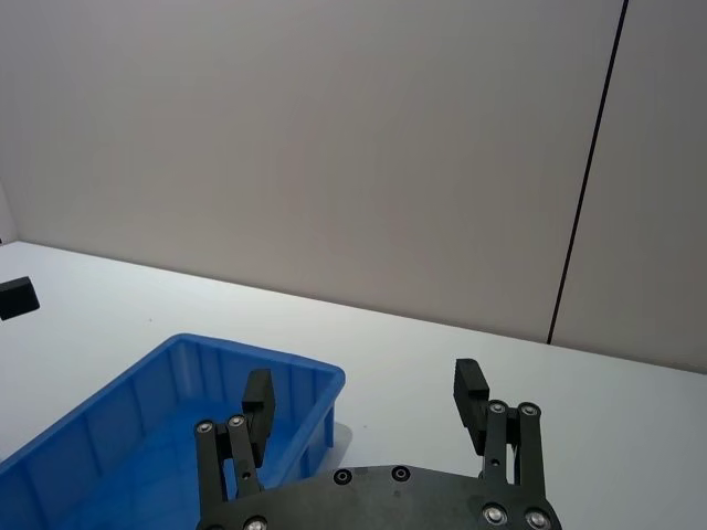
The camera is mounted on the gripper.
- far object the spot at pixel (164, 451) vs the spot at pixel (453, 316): the spot at pixel (453, 316)
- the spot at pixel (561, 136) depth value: 46.6 cm
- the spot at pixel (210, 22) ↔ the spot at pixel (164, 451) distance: 51.2 cm
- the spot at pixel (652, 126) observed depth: 43.3 cm
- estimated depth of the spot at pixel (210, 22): 56.0 cm
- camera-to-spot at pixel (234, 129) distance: 60.1 cm
